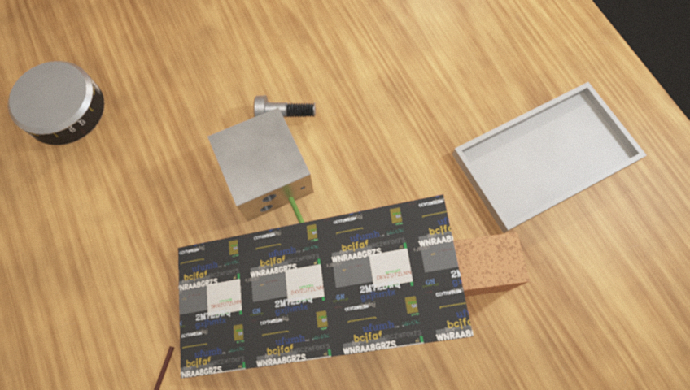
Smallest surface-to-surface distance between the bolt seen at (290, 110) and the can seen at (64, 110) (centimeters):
16.5 centimetres
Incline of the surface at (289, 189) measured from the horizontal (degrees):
90 degrees
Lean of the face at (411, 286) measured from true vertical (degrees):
76 degrees
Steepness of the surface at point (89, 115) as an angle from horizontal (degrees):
90 degrees
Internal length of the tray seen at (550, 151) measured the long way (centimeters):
15.7 centimetres
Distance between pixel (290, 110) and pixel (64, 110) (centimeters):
22.5 centimetres
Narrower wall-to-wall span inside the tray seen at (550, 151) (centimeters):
8.7 centimetres
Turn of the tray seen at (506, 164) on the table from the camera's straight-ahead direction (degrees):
63 degrees
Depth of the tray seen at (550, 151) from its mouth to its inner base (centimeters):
1.0 centimetres
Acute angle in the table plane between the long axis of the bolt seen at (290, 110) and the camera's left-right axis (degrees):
0 degrees
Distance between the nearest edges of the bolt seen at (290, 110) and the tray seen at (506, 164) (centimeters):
14.7 centimetres
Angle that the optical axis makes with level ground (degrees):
71 degrees
